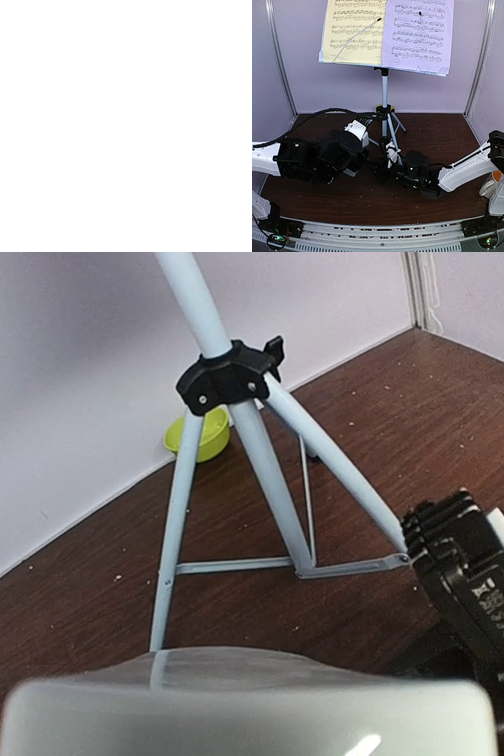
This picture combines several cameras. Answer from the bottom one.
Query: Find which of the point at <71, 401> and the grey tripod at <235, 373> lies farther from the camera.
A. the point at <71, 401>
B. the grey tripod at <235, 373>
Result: A.
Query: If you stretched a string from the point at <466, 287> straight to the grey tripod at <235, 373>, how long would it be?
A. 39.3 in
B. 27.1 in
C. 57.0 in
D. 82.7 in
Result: B.
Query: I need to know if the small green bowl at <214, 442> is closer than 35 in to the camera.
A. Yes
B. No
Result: A.
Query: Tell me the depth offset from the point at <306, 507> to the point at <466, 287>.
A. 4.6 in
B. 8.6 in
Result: A.
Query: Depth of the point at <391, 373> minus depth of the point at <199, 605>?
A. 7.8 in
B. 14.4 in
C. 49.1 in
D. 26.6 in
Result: A.
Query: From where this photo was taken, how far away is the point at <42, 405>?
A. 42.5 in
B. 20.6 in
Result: B.
